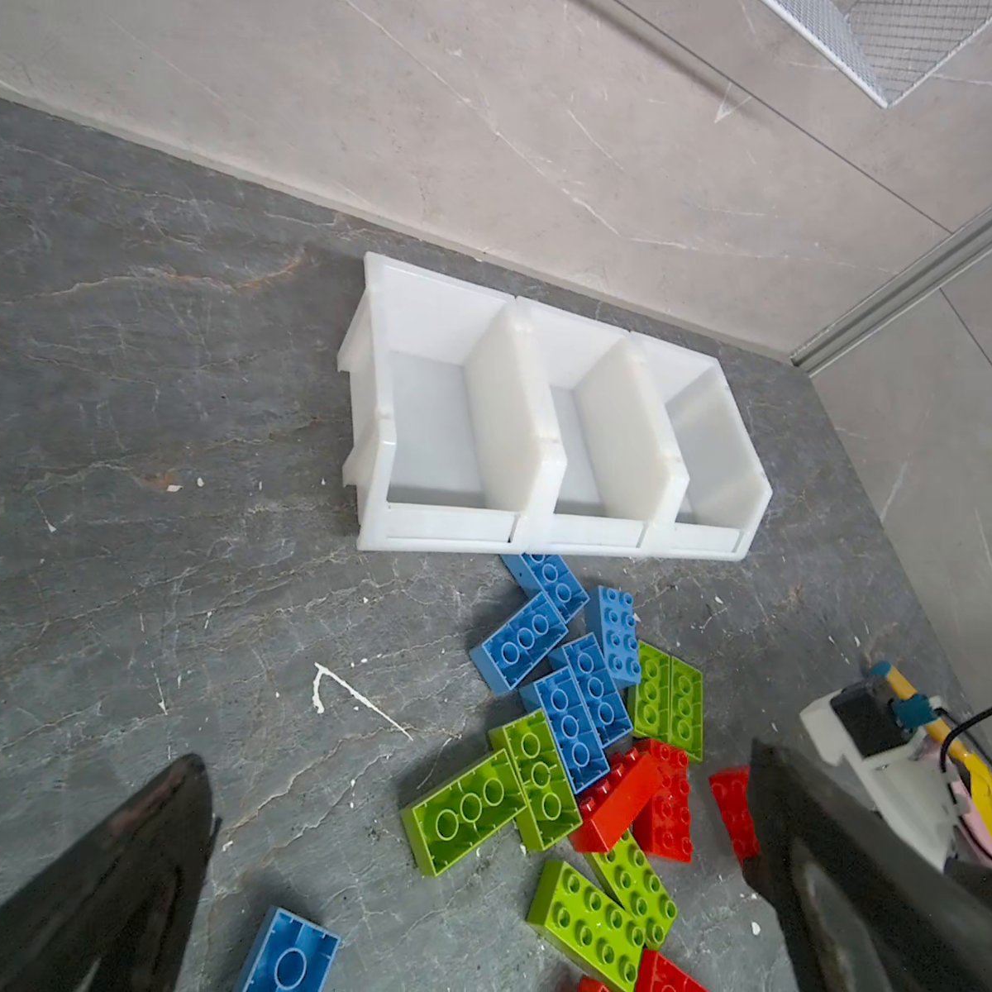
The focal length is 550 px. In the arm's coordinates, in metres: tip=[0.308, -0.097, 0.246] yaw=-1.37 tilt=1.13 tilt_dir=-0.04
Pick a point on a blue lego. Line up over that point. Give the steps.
Blue lego: pixel (520, 642)
Going straight down, the gripper lands at: (260, 852)
Gap right in the picture: about 0.141 m
Gap up in the picture: about 0.112 m
Picture right, in the arm's axes = (cos(yaw), sin(yaw)) = (cos(-1.37), sin(-1.37)) = (0.199, -0.980)
Picture up, in the arm's axes = (-sin(yaw), cos(yaw)) = (0.980, 0.199)
Move = gap right * picture right + gap up * picture up = 0.141 * (0.199, -0.980) + 0.112 * (0.980, 0.199) = (0.138, -0.116) m
Target = tip + move = (0.308, -0.097) + (0.138, -0.116) = (0.446, -0.213) m
Length of the move = sqrt(0.138^2 + (-0.116)^2) = 0.180 m
Lined up before moving (within 0.02 m)? 0.180 >= 0.02, so no
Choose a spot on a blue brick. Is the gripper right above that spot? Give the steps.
Blue brick: pixel (553, 693)
Going straight down, the gripper lands at: (260, 852)
Gap right in the picture: about 0.164 m
Gap up in the picture: about 0.083 m
Picture right, in the arm's axes = (cos(yaw), sin(yaw)) = (cos(-1.37), sin(-1.37)) = (0.199, -0.980)
Picture up, in the arm's axes = (-sin(yaw), cos(yaw)) = (0.980, 0.199)
Move = gap right * picture right + gap up * picture up = 0.164 * (0.199, -0.980) + 0.083 * (0.980, 0.199) = (0.114, -0.144) m
Target = tip + move = (0.308, -0.097) + (0.114, -0.144) = (0.422, -0.241) m
Length of the move = sqrt(0.114^2 + (-0.144)^2) = 0.184 m
Lined up (within 0.02 m)? 0.184 >= 0.02, so no
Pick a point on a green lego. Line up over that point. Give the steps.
Green lego: pixel (548, 817)
Going straight down, the gripper lands at: (260, 852)
Gap right in the picture: about 0.154 m
Gap up in the picture: about 0.017 m
Picture right, in the arm's axes = (cos(yaw), sin(yaw)) = (cos(-1.37), sin(-1.37)) = (0.199, -0.980)
Picture up, in the arm's axes = (-sin(yaw), cos(yaw)) = (0.980, 0.199)
Move = gap right * picture right + gap up * picture up = 0.154 * (0.199, -0.980) + 0.017 * (0.980, 0.199) = (0.047, -0.148) m
Target = tip + move = (0.308, -0.097) + (0.047, -0.148) = (0.355, -0.245) m
Length of the move = sqrt(0.047^2 + (-0.148)^2) = 0.155 m
Lined up before moving (within 0.02 m)? 0.155 >= 0.02, so no
